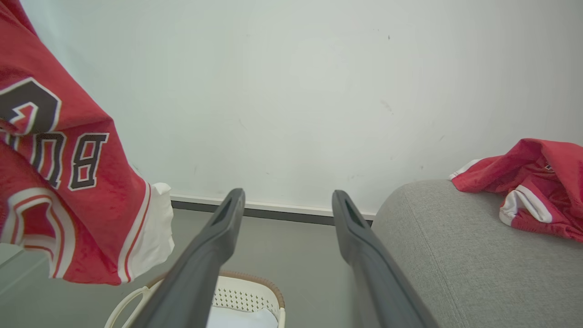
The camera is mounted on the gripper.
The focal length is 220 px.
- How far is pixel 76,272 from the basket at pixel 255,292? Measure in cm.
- 31.7 cm or so.
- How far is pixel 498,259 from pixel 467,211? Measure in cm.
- 9.3 cm or so.
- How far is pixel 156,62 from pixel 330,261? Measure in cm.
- 80.1 cm or so.
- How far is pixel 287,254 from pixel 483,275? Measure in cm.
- 54.2 cm or so.
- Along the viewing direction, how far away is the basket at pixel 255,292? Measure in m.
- Roughly 0.476 m from the viewpoint.
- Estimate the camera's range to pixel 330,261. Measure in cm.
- It's roughly 68.7 cm from the lens.
